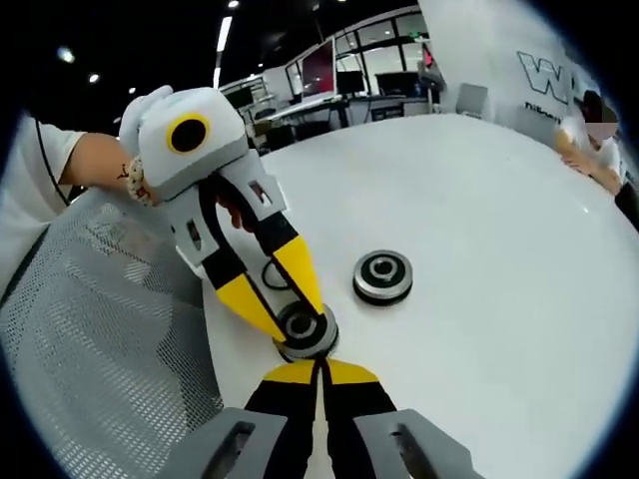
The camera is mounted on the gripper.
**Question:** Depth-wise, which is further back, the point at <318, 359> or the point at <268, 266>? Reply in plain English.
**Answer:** Farther: the point at <268, 266>

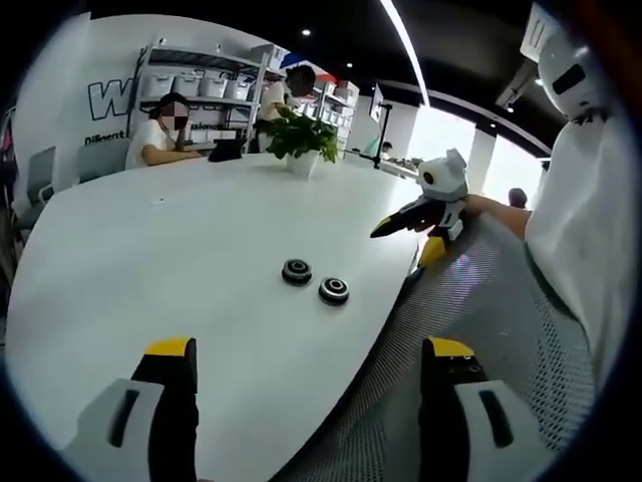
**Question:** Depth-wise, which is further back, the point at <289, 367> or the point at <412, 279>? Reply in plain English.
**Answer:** Farther: the point at <412, 279>

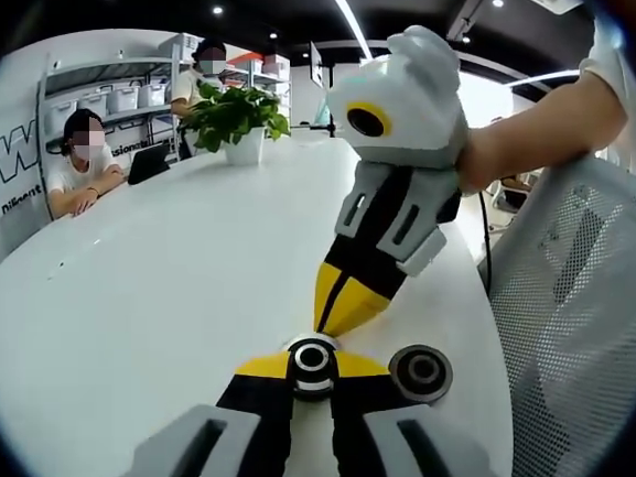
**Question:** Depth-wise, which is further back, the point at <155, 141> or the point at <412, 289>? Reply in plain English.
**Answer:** Farther: the point at <155, 141>

